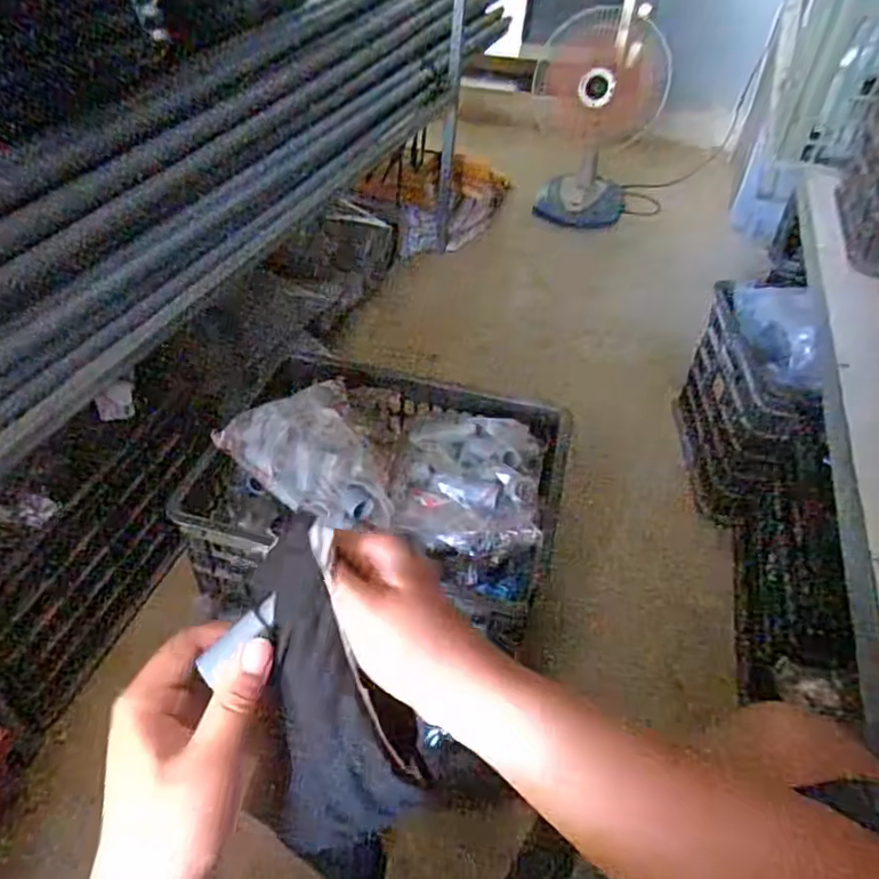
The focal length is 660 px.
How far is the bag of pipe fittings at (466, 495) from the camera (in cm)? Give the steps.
Edge pixels: (392, 486), (539, 486)
Physical size ≈ 19.8 cm
Apparent size = 539 - 392 = 147 px
Distance = focal length × physical size / apparent size = 660 × 19.8 / 147 = 88.9 cm
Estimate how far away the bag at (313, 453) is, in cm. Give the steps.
Edge pixels: (217, 447), (378, 448)
Physical size ≈ 20.6 cm
Apparent size = √((378 - 217)² + (448 - 447)²) = 161 px
Distance = focal length × physical size / apparent size = 660 × 20.6 / 161 = 84.4 cm
